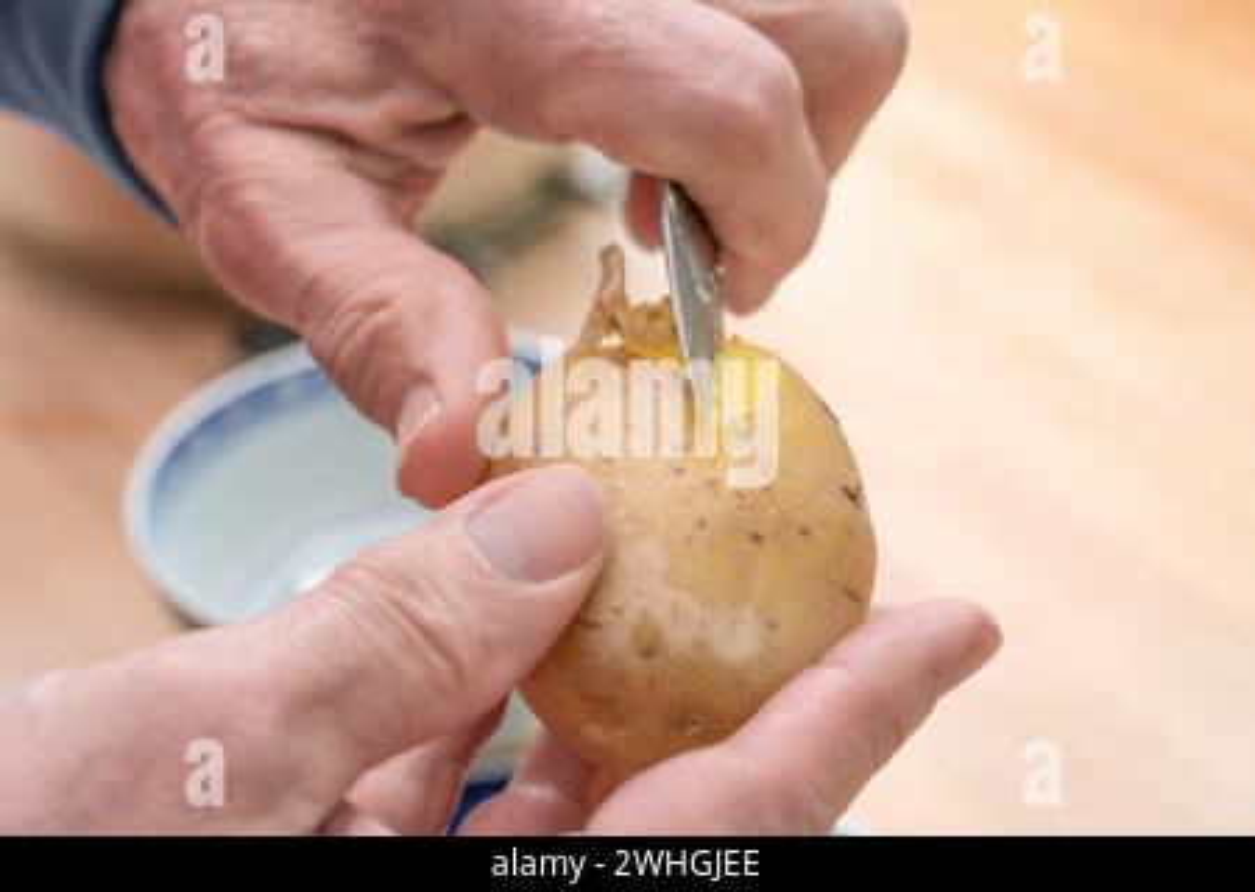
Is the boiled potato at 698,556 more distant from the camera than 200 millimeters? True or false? True
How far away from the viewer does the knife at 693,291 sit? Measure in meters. 0.413
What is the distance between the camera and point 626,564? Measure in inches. 15.1
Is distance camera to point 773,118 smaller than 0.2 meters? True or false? False
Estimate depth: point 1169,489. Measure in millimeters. 574
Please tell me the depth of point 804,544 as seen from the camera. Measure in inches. 15.3
